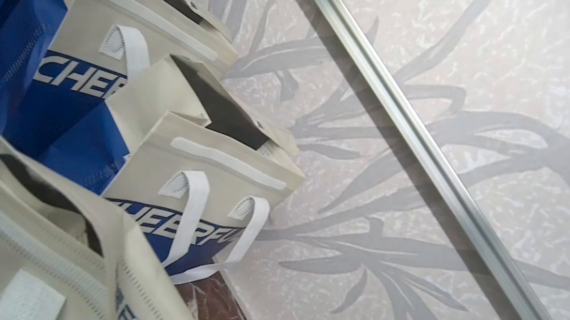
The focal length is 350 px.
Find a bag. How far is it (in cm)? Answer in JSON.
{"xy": [174, 151], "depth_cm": 26.5}
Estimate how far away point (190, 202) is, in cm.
28.8
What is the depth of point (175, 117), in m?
0.244
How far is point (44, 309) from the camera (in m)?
0.169
